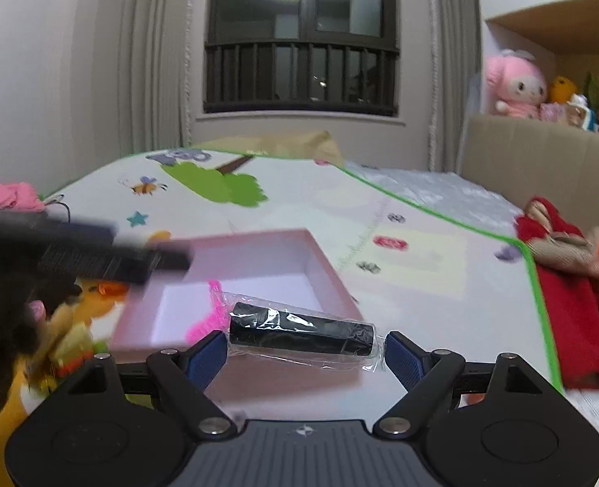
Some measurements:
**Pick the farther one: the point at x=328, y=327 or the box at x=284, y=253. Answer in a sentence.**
The box at x=284, y=253, it's more distant.

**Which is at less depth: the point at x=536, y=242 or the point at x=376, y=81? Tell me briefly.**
The point at x=536, y=242, it seems.

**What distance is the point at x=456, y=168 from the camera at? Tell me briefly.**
Looks like 1929 millimeters.

